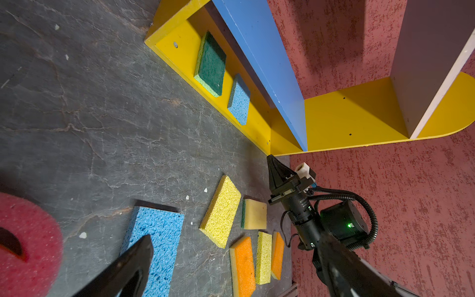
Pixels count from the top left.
Measuring how far the blue sponge at (238, 105) is from the round red sponge at (40, 227), with the tape's end hooked on the round red sponge at (40, 227), which way does the tape run across the photo: left or right?
Answer:
right
If a torch held at the camera lights two identical objects, which ends up lit more weakly, the round red sponge at (40, 227) or the blue sponge at (238, 105)?
Answer:
the blue sponge
At a constant speed, which of the round red sponge at (40, 227) or the green sponge at (211, 56) would the camera reach later if heading straight for it?
Answer:
the green sponge
Which direction, right or left, must x grow across the image so that the round red sponge at (40, 227) gets a larger x than the pale yellow sponge at (216, 223)?
Answer:
left
